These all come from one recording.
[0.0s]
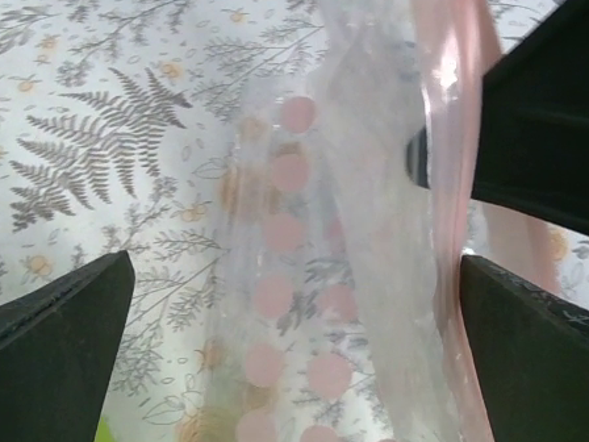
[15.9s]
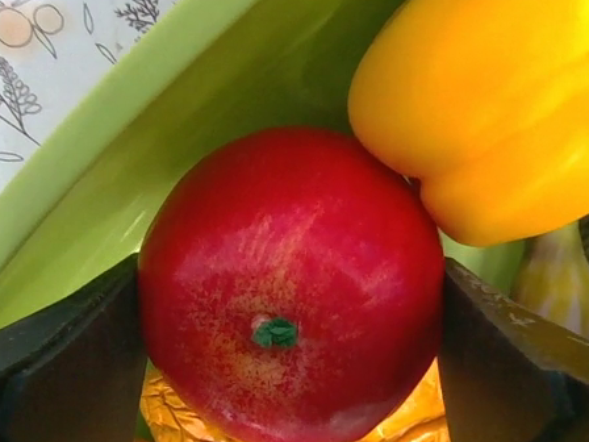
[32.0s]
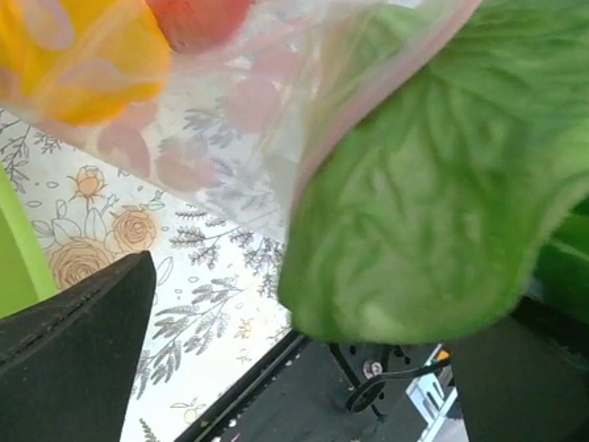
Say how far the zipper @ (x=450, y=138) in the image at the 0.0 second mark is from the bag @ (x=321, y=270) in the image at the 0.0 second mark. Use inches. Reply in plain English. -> Roughly 11.1 in in a straight line.
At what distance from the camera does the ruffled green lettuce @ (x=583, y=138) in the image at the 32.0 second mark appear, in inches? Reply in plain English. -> 3.2 in, roughly.
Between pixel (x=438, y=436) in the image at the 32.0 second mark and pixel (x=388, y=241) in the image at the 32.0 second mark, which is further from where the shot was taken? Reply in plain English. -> Farther: pixel (x=438, y=436) in the image at the 32.0 second mark
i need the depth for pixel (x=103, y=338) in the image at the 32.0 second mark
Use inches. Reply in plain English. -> The camera is 4.5 in from pixel (x=103, y=338) in the image at the 32.0 second mark.
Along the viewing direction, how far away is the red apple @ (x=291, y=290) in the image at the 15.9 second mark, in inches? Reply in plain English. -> The camera is 4.3 in from the red apple @ (x=291, y=290) in the image at the 15.9 second mark.
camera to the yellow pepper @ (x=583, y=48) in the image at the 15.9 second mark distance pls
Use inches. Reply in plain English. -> Around 3.8 in.
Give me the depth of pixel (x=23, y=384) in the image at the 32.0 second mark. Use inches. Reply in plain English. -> 3.3 in.
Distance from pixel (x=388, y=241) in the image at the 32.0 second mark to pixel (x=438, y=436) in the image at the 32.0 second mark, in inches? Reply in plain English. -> Roughly 16.1 in in a straight line.
